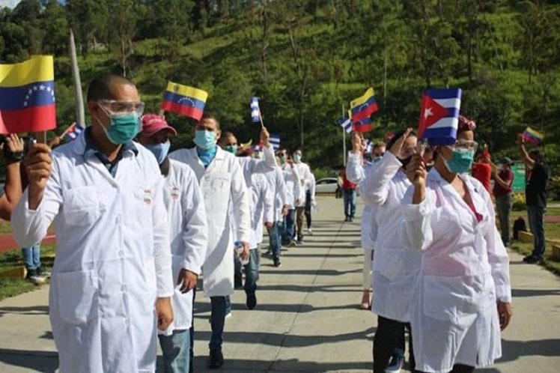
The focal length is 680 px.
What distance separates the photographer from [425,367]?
12.8ft

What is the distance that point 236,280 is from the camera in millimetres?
9562

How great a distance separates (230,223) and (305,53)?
55377 millimetres

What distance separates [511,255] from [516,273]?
2106 mm

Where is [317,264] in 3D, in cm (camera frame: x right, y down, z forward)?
(68, 139, 1211)

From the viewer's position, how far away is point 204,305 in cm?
869

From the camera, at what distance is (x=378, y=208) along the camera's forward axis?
5.30m

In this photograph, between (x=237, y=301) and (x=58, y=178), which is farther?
(x=237, y=301)

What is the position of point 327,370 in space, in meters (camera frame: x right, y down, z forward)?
(0.41, 1.60, 5.89)

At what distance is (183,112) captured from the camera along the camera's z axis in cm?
700

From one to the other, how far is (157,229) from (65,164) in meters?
0.64

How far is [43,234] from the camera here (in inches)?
121

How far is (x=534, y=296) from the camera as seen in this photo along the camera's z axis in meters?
8.68

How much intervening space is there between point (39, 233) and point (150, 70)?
65.6 meters

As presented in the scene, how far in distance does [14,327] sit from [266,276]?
13.8ft

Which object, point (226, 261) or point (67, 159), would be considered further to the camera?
point (226, 261)

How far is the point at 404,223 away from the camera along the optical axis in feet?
12.6

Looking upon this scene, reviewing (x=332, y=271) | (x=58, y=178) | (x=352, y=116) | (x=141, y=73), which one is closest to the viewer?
(x=58, y=178)

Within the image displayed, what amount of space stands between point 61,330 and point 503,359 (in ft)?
14.1

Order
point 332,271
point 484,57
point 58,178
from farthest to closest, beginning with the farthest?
point 484,57, point 332,271, point 58,178

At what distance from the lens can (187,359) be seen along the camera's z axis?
181 inches

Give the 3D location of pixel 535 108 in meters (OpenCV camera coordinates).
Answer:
(17.06, -5.17, 45.19)

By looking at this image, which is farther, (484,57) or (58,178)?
(484,57)
